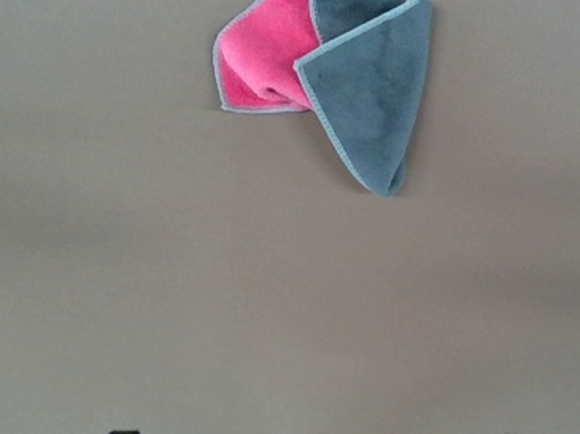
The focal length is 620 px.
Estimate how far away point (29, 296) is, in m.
0.599
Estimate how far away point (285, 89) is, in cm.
50.5
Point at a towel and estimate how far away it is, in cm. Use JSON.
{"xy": [326, 70], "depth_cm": 50.7}
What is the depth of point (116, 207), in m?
0.571
